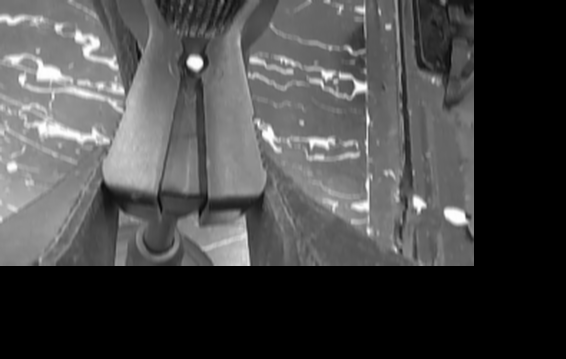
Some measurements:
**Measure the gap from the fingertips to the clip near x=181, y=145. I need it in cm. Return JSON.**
{"answer_cm": 3.4}

